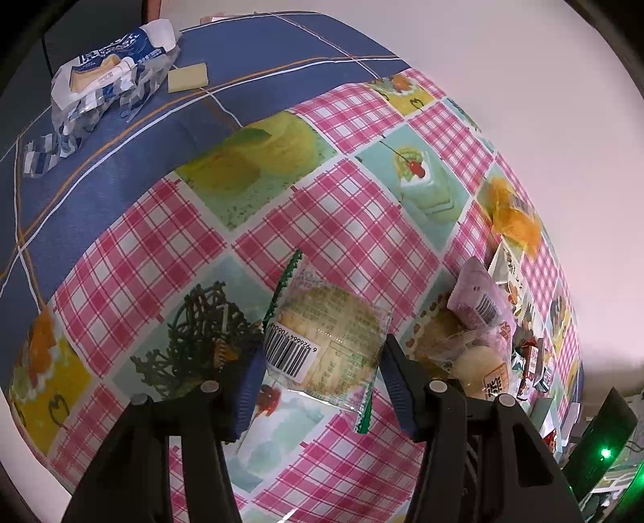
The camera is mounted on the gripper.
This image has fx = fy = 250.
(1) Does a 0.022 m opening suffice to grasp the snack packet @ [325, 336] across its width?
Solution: no
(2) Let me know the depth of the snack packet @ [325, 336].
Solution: 10.4 cm
